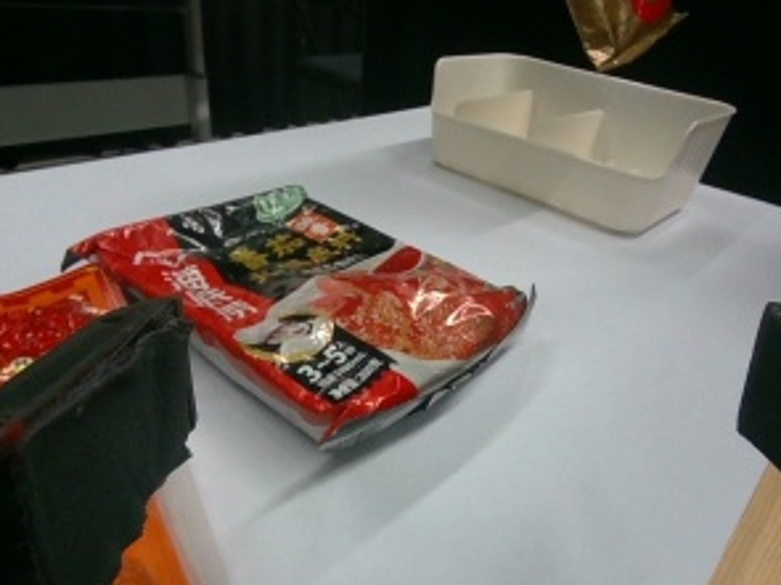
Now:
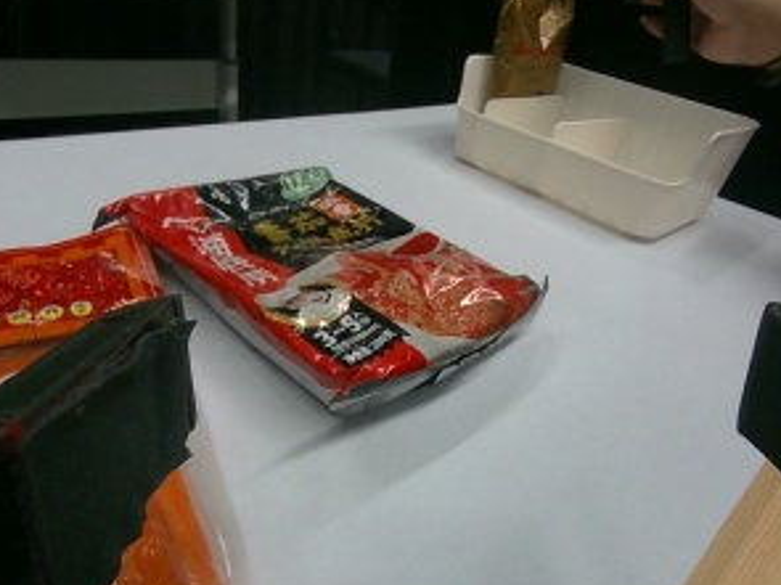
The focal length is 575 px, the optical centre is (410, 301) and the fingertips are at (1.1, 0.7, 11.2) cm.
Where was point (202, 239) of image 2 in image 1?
[176, 273]
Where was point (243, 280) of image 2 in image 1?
[220, 314]
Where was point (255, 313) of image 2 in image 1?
[235, 351]
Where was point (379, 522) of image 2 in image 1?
[379, 564]
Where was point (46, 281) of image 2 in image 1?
[14, 332]
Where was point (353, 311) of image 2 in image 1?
[337, 340]
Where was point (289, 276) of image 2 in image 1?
[269, 306]
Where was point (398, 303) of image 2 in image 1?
[382, 328]
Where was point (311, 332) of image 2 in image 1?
[294, 367]
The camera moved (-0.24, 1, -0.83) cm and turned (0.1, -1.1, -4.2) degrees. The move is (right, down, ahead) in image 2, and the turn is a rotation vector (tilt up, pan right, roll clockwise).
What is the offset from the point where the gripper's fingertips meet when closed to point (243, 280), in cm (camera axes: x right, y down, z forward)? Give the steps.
In image 1: (220, 314)
Lens distortion: small
Corrected for the turn = (220, 314) rotated by (-0.1, 1.1, 4.2) degrees = (232, 301)
Disparity in y = 301 − 280 = 21 px
Pixels from centre = 301 − 301 = 0 px
Depth = (focal length × move down − pixels from centre × move ahead) / disparity = (575 × 1 − 0 × (-0.83)) / 21 = (575 − 0) / 21 = 575 / 21 = 27.4 cm
Right of the camera = (x − centre x) × depth / focal length = (243 − 410) × 27.4 / 575 = -8.0 cm
Down from the camera = (y − centre y) × depth / focal length = (280 − 301) × 27.4 / 575 = -1.0 cm
Offset = (right, down, depth) − fingertips = (-8.0, -1.0, 27.4) − (1.1, 0.7, 11.2) = (-9.1, -1.7, 16.2) cm
If I closed now, would that point be between the fingertips? no
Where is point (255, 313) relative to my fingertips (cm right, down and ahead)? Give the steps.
In image 1: (235, 351)
Lens distortion: small
Corrected for the turn = (235, 351) rotated by (-0.1, 1.1, 4.2) degrees = (244, 339)
Disparity in y = 339 − 313 = 26 px
Pixels from centre = 339 − 301 = 38 px
Depth = (focal length × move down − pixels from centre × move ahead) / disparity = (575 × 1 − 38 × (-0.83)) / 26 = (575 − (-31.54)) / 26 = 606.54 / 26 = 23.3 cm
Right of the camera = (x − centre x) × depth / focal length = (255 − 410) × 23.3 / 575 = -6.3 cm
Down from the camera = (y − centre y) × depth / focal length = (313 − 301) × 23.3 / 575 = 0.5 cm
Offset = (right, down, depth) − fingertips = (-6.3, 0.5, 23.3) − (1.1, 0.7, 11.2) = (-7.4, -0.2, 12.1) cm
If I closed now, would that point be between the fingertips? no
